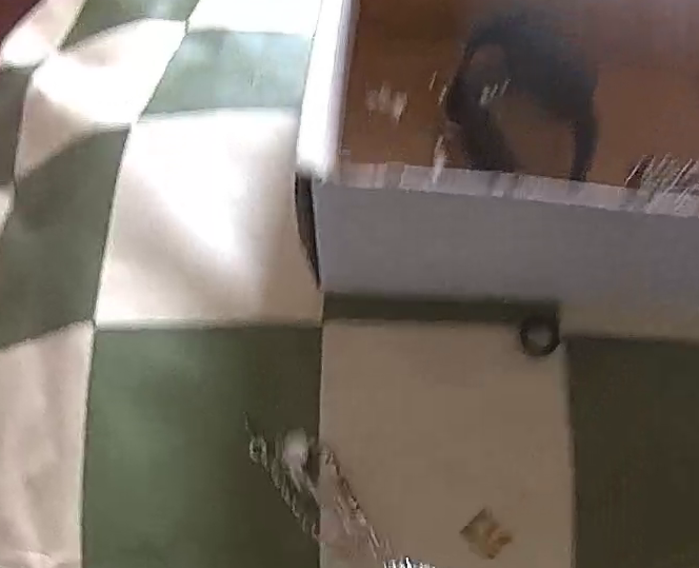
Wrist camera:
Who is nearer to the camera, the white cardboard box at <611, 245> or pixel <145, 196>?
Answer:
the white cardboard box at <611, 245>
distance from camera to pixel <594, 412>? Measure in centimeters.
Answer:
18.8 centimeters
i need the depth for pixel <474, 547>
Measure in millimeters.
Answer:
173 millimeters
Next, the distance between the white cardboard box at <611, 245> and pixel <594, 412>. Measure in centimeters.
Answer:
6.1 centimeters
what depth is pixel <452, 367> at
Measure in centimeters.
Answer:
19.4 centimeters
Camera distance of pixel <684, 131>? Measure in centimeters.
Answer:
23.0 centimeters
